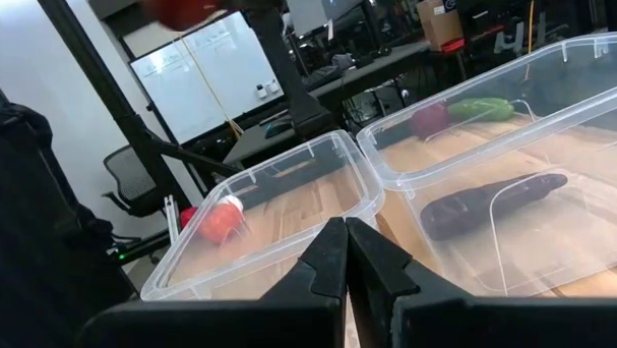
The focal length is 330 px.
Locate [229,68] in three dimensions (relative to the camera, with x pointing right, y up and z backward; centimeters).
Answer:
(-75.3, 100.1, -317.9)

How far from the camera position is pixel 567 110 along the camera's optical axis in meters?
0.199

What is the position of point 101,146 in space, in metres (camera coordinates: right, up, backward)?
(-1.896, 0.255, -3.072)

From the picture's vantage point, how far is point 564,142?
20.3cm

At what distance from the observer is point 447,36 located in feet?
6.662

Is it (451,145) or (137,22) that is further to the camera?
(137,22)

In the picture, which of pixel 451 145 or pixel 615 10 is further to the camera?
pixel 615 10

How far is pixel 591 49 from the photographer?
31.2 centimetres

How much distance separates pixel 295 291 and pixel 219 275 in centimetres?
16.1

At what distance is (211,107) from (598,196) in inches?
132.47

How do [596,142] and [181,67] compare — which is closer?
[596,142]

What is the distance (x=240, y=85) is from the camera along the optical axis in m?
3.242

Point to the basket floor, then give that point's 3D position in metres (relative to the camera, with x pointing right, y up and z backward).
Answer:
[542, 235], at (0.170, -0.045, -0.233)

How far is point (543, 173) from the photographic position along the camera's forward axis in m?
0.211

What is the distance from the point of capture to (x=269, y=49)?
0.685 m

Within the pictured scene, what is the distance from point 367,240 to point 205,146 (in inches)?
137.94

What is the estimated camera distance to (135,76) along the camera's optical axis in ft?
10.355

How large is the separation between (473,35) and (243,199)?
2114 millimetres
